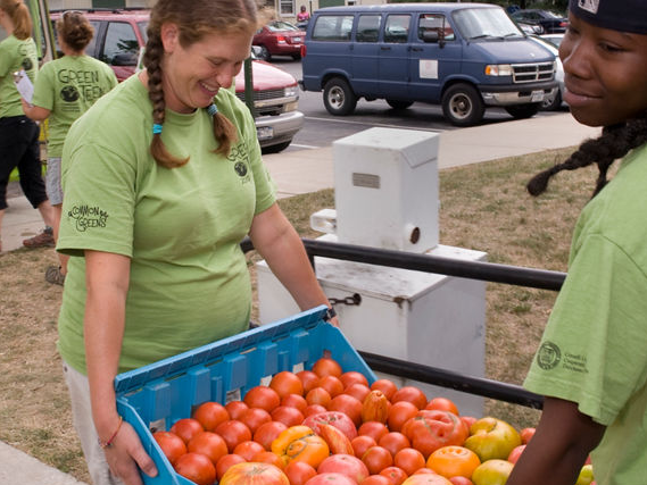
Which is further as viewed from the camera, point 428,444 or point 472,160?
point 472,160

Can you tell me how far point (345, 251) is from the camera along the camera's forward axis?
3642 millimetres

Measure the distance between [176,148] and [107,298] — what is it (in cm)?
41

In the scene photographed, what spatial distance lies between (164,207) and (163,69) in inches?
13.0

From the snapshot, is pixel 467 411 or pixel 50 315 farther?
pixel 50 315

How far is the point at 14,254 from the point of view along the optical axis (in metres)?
7.98

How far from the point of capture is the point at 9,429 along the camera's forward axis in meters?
4.64

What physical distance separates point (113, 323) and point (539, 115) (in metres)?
15.8

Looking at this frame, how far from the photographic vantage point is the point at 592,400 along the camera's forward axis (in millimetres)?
1348

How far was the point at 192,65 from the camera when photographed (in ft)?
7.52

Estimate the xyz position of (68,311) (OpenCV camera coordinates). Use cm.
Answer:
(-65, 18, 250)

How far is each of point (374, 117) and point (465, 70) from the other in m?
2.35

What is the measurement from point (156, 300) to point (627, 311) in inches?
54.5

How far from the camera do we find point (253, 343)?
2.65 metres

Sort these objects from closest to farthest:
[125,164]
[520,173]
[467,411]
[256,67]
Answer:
[125,164], [467,411], [520,173], [256,67]

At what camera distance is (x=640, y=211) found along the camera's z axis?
1.33 meters

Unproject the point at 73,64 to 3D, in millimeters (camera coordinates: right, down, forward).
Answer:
(-1728, -1232, 6745)

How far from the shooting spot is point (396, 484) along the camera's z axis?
2.21 m

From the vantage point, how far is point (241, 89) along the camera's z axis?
13.1 m

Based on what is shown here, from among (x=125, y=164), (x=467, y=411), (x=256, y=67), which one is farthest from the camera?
(x=256, y=67)

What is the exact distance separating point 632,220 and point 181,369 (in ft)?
4.55

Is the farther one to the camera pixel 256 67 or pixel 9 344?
pixel 256 67

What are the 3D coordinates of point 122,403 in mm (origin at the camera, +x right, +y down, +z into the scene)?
(-450, 360, 2196)
